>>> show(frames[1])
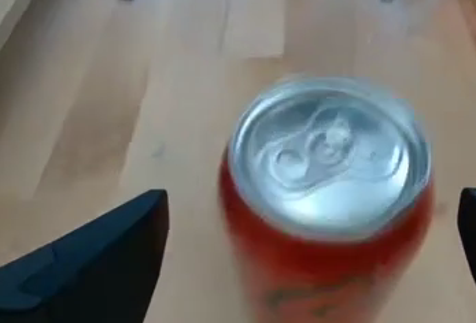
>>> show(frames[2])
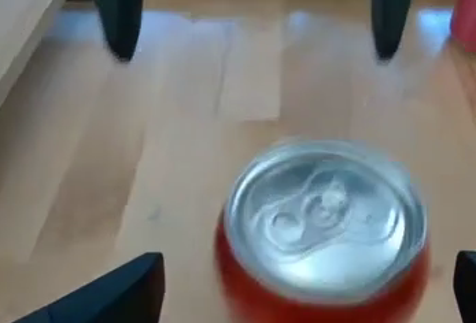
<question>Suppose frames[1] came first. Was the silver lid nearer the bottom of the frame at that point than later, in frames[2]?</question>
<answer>no</answer>
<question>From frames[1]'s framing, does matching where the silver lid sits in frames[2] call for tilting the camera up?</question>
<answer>yes</answer>
